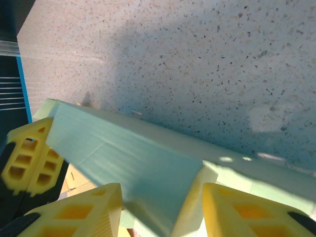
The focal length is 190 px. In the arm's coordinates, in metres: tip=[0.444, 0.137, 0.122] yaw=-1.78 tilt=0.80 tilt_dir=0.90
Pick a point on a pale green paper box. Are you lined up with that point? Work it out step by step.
Pale green paper box: at (124, 153)
Where the gripper would land if lowered vertically: (170, 187)
Offset right in the picture ≈ -0.038 m
Offset up in the picture ≈ 0.010 m
Picture right, in the arm's axes = (cos(yaw), sin(yaw)) = (cos(-1.78), sin(-1.78)) = (-0.208, -0.978)
Picture up, in the arm's axes = (-sin(yaw), cos(yaw)) = (0.978, -0.208)
Move = offset right × picture right + offset up × picture up = -0.038 × (-0.208, -0.978) + 0.010 × (0.978, -0.208) = (0.018, 0.035) m
Target = tip + move = (0.444, 0.137) + (0.018, 0.035) = (0.462, 0.172) m
Length of the move = √(0.018² + 0.035²) = 0.039 m
Lined up (within 0.02 m)? 0.039 ≥ 0.02, so no
